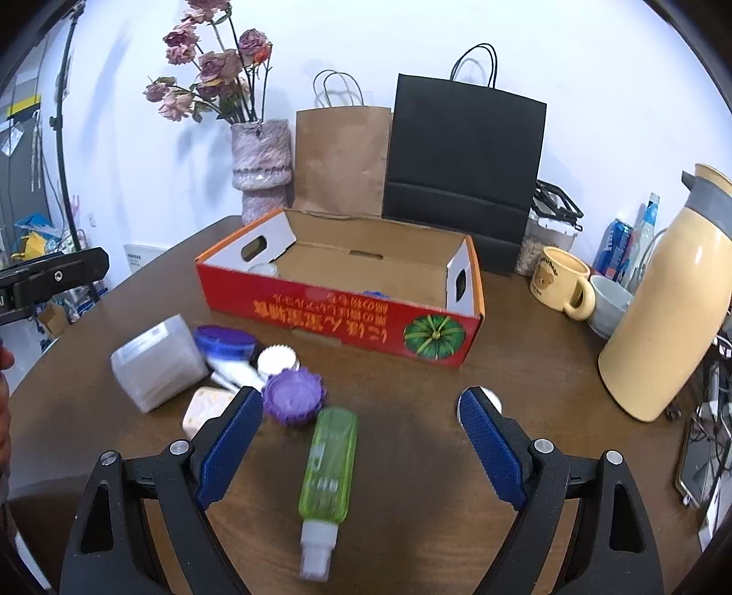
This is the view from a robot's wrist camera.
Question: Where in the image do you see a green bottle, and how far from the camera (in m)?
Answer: (330,462), 0.163 m

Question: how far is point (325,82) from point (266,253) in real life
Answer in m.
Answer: Approximately 0.391 m

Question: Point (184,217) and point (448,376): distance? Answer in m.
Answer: Approximately 0.883 m

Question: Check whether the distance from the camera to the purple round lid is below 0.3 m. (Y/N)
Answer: Y

